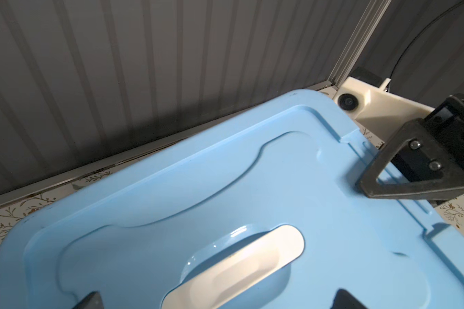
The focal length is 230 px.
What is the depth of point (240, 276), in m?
0.178
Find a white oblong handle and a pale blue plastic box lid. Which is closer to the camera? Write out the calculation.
White oblong handle: pixel (270, 252), depth ~ 18.0 cm
Pale blue plastic box lid: pixel (270, 170), depth ~ 20.5 cm
Depths: 18.0 < 20.5
Closer: white oblong handle
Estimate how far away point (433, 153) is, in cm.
19.2
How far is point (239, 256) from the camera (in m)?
0.182
